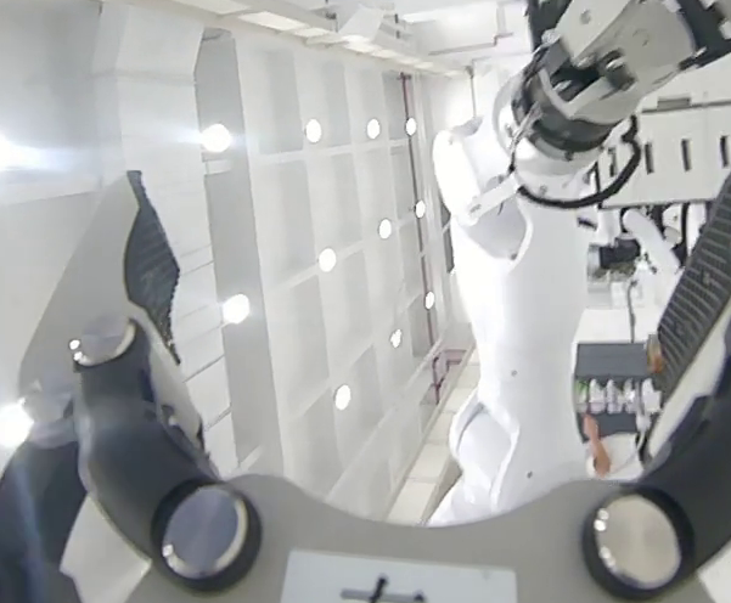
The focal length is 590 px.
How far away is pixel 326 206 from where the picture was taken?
18.886ft

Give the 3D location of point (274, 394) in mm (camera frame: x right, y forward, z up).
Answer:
(-694, 5113, -714)

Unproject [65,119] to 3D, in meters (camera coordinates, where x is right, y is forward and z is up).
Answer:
(-1.959, 3.717, 1.164)

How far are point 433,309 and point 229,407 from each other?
3241mm

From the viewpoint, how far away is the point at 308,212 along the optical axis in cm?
549.5

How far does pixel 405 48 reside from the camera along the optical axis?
5.988 meters

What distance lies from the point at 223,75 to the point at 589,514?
16.161 ft

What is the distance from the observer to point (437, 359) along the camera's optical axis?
295.46 inches

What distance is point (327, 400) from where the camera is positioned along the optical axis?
5.910 metres

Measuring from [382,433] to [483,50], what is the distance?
14.212 feet

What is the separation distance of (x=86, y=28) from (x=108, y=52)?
0.279 meters

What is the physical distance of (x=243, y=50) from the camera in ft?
15.218

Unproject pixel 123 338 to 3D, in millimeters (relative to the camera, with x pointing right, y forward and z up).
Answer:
(-32, 83, -5)

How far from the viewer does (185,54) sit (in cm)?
406.6

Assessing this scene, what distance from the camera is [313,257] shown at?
5620 mm

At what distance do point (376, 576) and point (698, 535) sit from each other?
0.106ft

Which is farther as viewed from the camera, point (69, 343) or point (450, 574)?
point (69, 343)

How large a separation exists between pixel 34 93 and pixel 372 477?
4.767 metres

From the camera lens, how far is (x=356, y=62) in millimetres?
6032
